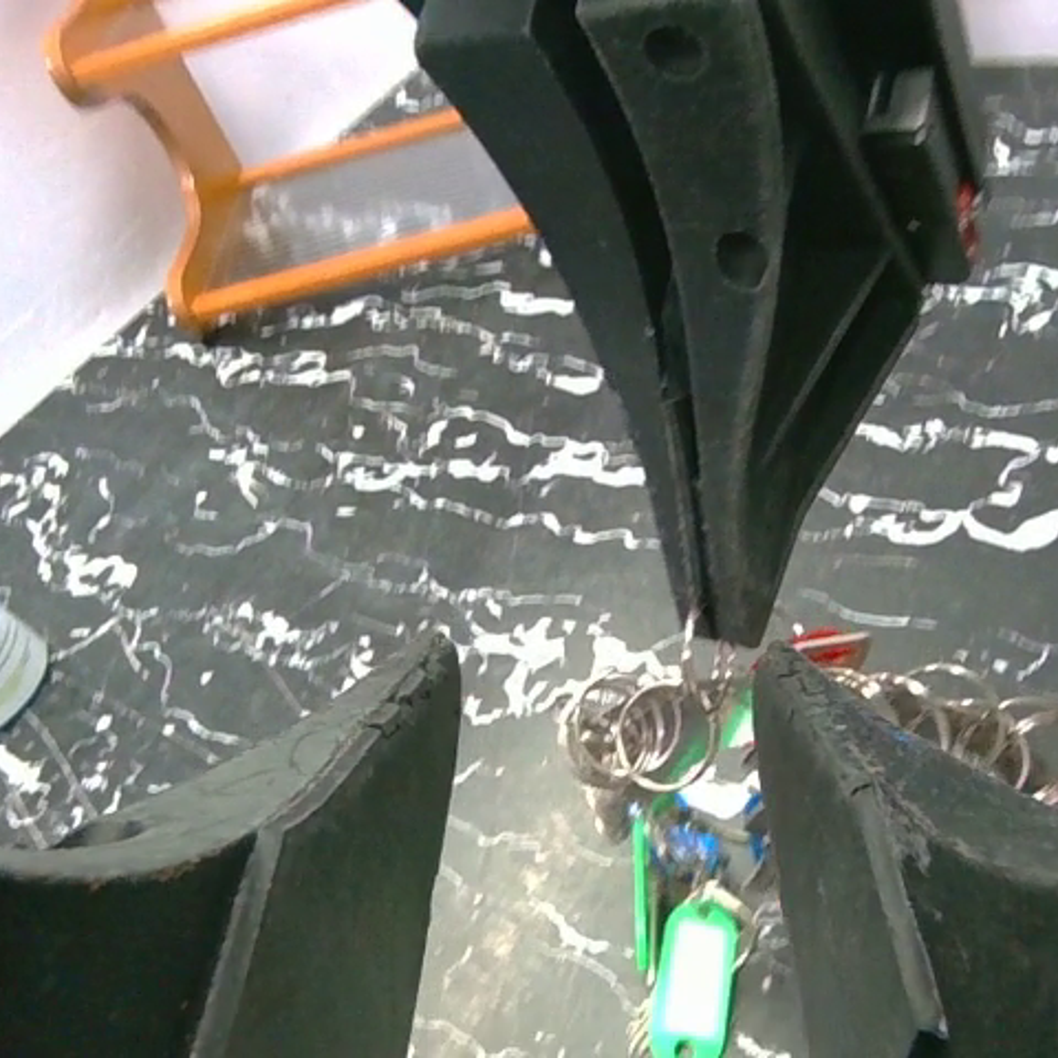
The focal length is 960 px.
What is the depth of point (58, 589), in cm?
48.4
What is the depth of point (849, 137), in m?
0.14
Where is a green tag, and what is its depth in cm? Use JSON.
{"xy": [702, 926], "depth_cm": 29.8}
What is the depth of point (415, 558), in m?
0.44
